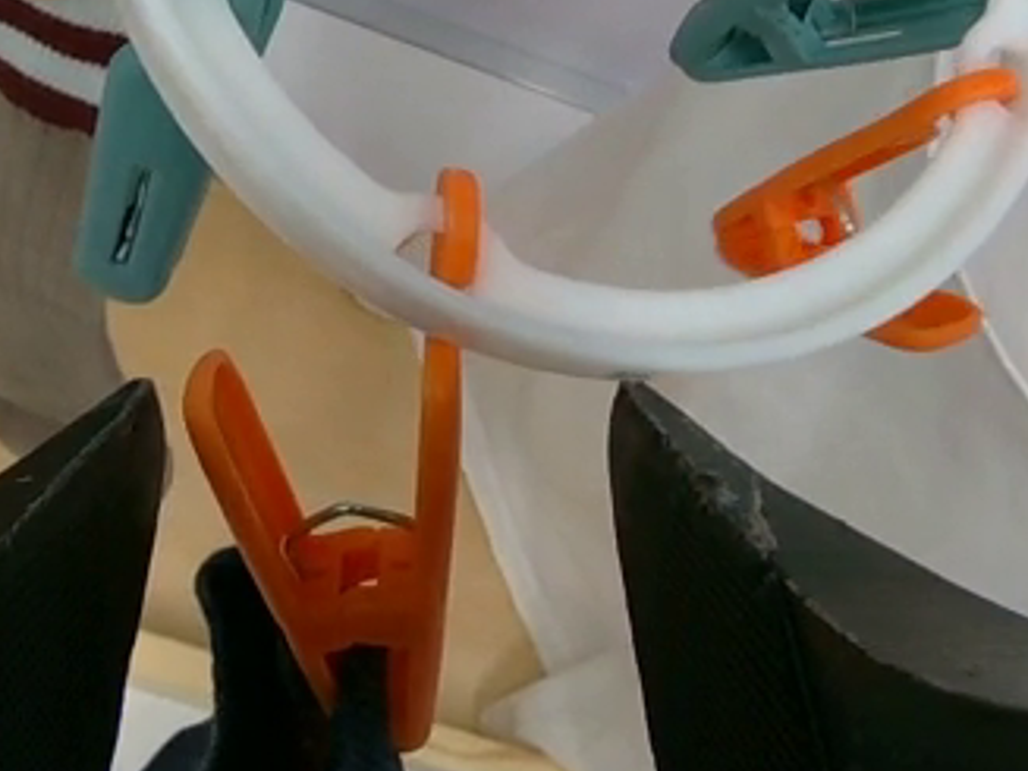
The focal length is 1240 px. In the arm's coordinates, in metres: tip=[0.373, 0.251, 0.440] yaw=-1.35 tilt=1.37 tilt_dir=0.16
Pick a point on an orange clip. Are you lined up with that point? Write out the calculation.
Orange clip: at (344, 590)
Going straight down, the gripper lands at: (381, 397)
Error right in the image ≈ -0.003 m
Error up in the image ≈ -0.022 m
Image right, in the arm's axes = (cos(yaw), sin(yaw)) = (cos(-1.35), sin(-1.35)) = (0.219, -0.976)
Image up, in the arm's axes = (-sin(yaw), cos(yaw)) = (0.976, 0.219)
Move = error right × image right + error up × image up = -0.003 × (0.219, -0.976) + (-0.022) × (0.976, 0.219) = (-0.022, -0.002) m
Goal = tip + move = (0.373, 0.251) + (-0.022, -0.002) = (0.351, 0.249) m
Distance to move = √((-0.022)² + (-0.002)²) = 0.022 m
Lined up (within 0.02 m)? 0.022 ≥ 0.02, so no
